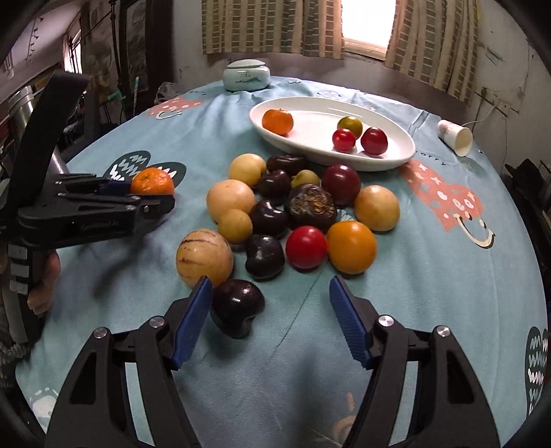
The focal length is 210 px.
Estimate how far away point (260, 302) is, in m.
0.12
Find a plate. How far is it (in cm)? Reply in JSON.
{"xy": [379, 162], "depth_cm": 19.9}
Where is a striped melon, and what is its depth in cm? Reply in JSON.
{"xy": [203, 257], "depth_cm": 12.0}
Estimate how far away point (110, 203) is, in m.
0.10
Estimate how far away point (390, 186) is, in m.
0.22
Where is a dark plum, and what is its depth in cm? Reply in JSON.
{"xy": [238, 307], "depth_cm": 10.9}
